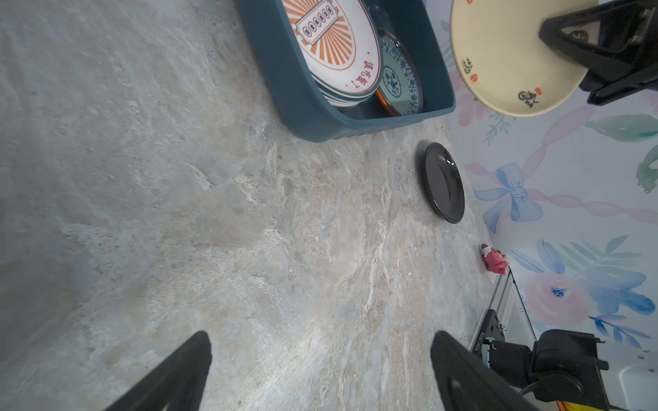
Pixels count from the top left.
Which has more distance from the camera: the spot at 154,238 or the black plate at pixel 444,181?

the black plate at pixel 444,181

Please verify whether the lens is less than 40 inches from the spot at 523,338. (Y/N)

Y

From the camera's point of view, is the spot at 226,172 more than 10 inches away? (Y/N)

N

What's the depth of the spot at 202,292 in this frame?

6.8 inches

The spot at 585,267 — depth?

20.5 inches

From this vantage point, how far off is the spot at 222,371?

6.7 inches

What's the 3D distance the spot at 585,267 to the black plate at pixel 444,181?

15.7 inches

